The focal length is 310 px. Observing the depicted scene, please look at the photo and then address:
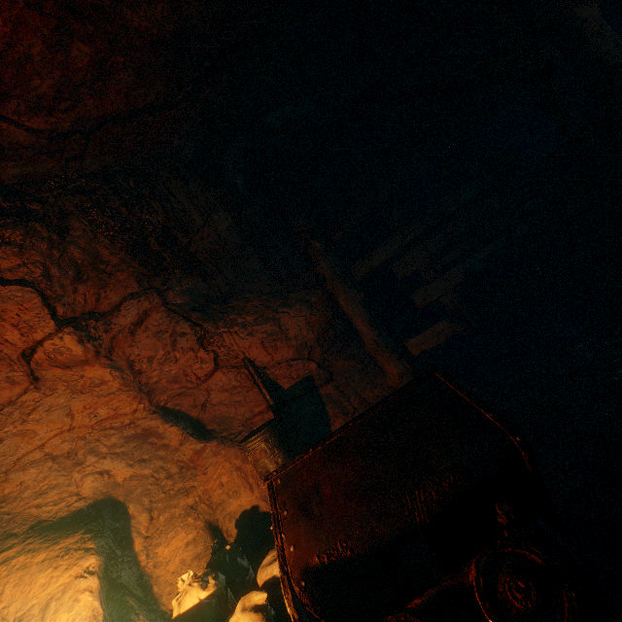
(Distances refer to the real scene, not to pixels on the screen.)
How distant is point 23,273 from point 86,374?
1443mm

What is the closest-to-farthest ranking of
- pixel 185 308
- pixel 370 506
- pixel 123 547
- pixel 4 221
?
pixel 370 506 < pixel 4 221 < pixel 123 547 < pixel 185 308

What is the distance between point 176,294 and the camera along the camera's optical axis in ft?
16.8

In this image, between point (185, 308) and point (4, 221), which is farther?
point (185, 308)

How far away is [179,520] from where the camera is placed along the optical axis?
4.09 metres

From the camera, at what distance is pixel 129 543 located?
12.4 feet

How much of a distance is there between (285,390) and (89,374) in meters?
2.86

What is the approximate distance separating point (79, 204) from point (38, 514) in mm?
3748

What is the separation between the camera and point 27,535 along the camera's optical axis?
10.8ft

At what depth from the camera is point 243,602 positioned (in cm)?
250

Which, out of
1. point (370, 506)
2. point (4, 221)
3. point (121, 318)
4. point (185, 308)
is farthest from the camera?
point (185, 308)

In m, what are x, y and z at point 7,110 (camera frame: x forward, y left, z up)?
(2.84, 2.78, 1.83)

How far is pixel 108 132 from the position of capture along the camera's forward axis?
358 centimetres

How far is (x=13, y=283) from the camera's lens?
3521 mm

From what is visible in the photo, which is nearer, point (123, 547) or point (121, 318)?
point (123, 547)

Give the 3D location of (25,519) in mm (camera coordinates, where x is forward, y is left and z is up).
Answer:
(3553, 3259, -2381)

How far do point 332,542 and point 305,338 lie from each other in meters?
3.67

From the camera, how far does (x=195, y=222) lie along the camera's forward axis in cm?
486

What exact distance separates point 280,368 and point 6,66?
4.48 m

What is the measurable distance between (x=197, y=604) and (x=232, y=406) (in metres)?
2.90

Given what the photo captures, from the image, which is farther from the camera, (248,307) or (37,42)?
(248,307)

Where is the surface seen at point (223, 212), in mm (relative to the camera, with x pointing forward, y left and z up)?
(5020, 1420, 1592)

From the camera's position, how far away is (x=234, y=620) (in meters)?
2.37
